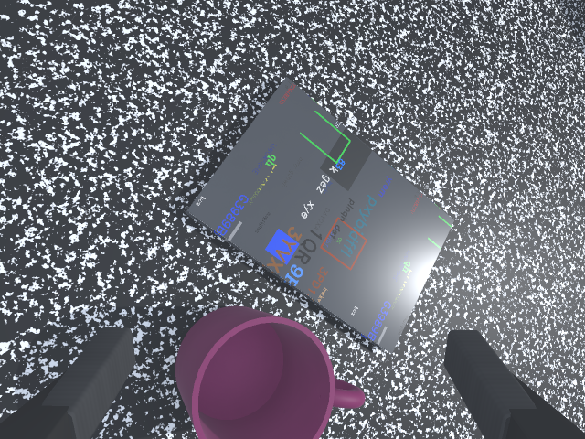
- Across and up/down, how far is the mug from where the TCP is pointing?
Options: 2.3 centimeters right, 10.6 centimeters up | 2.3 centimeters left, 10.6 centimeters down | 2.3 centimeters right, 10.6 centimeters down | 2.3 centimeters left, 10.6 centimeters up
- 2.3 centimeters left, 10.6 centimeters down
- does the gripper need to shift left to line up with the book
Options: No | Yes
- No
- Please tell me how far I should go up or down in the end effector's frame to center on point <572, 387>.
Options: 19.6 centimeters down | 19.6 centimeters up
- 19.6 centimeters down
